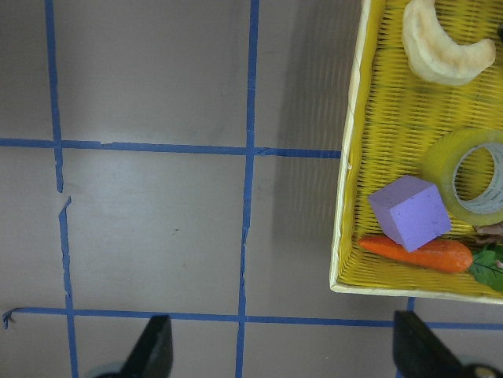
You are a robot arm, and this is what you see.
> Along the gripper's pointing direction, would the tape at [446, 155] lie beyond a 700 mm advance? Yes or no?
no
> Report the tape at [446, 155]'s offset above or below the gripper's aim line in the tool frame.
up: 70 mm
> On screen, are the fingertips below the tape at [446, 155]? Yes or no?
yes
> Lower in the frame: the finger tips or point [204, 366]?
point [204, 366]
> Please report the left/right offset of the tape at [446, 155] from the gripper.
right: 211 mm
